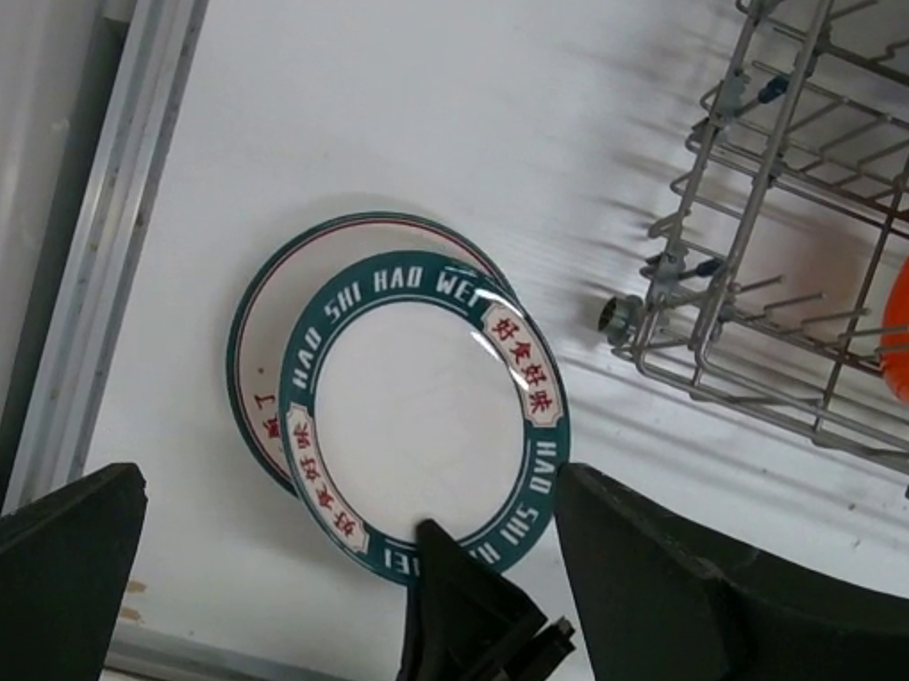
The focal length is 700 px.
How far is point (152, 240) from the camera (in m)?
0.464
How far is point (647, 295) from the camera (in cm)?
44.0
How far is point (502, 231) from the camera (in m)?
0.476
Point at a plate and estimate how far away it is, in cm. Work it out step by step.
Position in the image: (424, 410)
Edge pixels: (401, 253), (438, 520)
Apparent size = √((438 − 401)² + (520 − 253)²) = 270 px
Physical size ≈ 16.0 cm
Depth = focal length × physical size / apparent size = 700 × 16.0 / 270 = 41.5 cm
